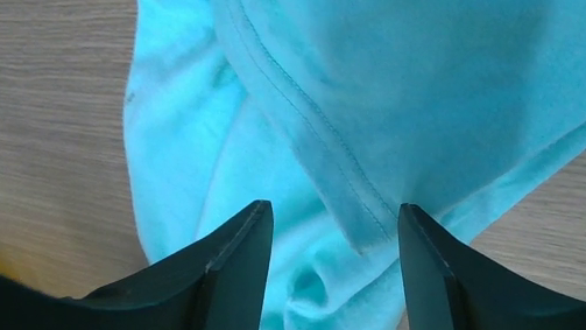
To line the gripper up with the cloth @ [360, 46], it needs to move 0.3 in to the right.
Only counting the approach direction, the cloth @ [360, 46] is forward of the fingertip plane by 1.1 in.
